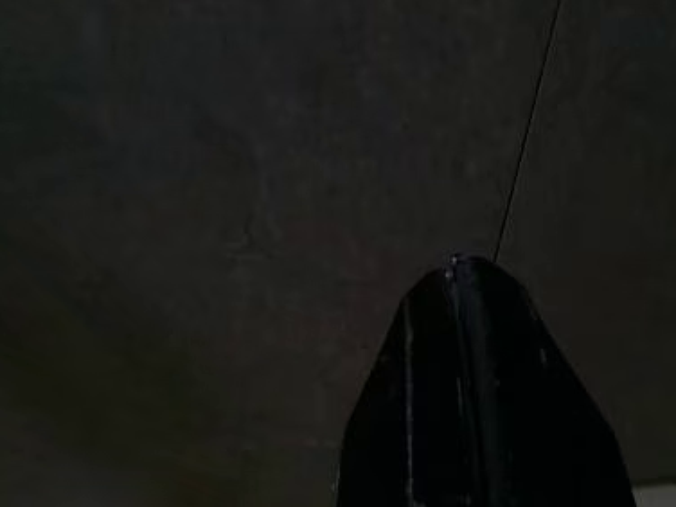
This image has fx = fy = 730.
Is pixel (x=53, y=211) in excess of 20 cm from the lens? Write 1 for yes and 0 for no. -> 1
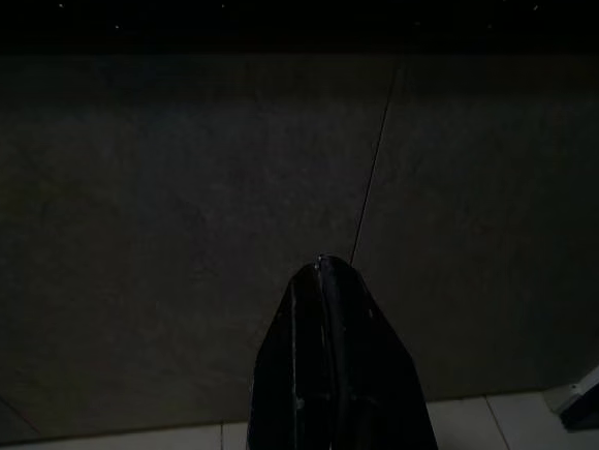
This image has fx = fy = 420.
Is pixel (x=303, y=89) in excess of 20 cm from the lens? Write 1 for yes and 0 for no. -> 1
